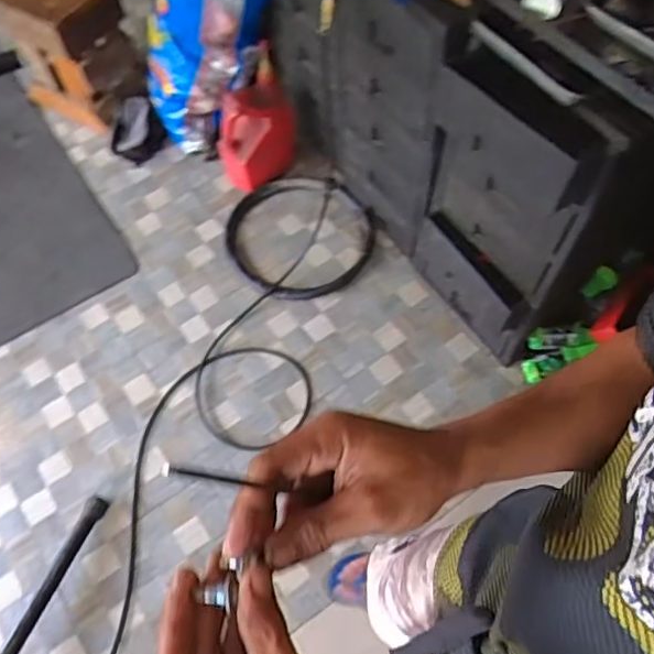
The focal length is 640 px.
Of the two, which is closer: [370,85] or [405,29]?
[405,29]

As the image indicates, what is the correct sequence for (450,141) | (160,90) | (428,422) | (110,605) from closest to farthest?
(450,141), (110,605), (428,422), (160,90)

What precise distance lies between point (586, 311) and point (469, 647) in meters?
1.146

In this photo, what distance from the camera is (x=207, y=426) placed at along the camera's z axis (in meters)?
1.537

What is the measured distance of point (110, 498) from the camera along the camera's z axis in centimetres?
149.0

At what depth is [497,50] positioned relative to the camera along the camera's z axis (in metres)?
1.017

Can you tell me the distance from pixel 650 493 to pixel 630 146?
0.808 m

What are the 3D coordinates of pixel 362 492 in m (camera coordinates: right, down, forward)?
(0.019, 0.089, 0.348)

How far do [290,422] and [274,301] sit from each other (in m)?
0.336

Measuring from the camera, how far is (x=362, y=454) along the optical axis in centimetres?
35.5

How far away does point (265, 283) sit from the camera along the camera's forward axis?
1.727 metres

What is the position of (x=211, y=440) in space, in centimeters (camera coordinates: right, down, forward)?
(-27.0, 26.7, 151.9)

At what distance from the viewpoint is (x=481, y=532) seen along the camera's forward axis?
1.970 ft

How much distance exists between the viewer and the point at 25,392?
1.615 metres

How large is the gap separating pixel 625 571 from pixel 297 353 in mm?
1368

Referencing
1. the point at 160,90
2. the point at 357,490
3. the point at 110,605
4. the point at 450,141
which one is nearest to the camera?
the point at 357,490

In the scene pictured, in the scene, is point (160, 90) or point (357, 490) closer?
point (357, 490)

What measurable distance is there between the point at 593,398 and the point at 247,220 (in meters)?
1.529

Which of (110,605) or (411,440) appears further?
(110,605)

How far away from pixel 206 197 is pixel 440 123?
0.871m

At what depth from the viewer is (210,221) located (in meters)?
1.878

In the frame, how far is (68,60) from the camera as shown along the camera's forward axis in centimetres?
188.3

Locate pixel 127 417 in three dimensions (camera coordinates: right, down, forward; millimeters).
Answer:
(-494, 224, 1602)
